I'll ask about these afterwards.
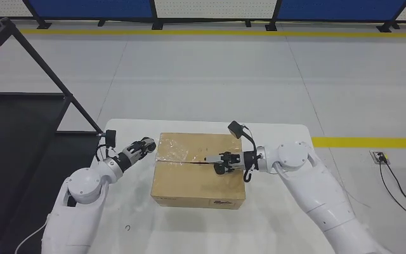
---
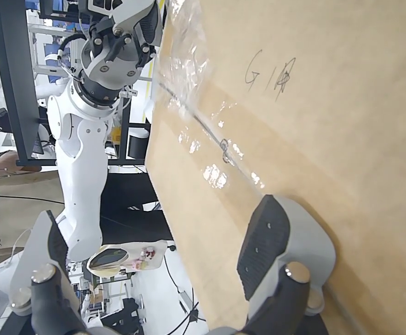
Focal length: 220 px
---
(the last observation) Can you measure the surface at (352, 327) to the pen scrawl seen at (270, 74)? 0.115 meters
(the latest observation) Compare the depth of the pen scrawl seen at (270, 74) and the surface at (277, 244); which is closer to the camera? the surface at (277, 244)
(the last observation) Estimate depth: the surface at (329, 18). 0.099 meters
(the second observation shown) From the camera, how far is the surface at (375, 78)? 0.085 meters
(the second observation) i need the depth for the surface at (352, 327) 0.088 meters
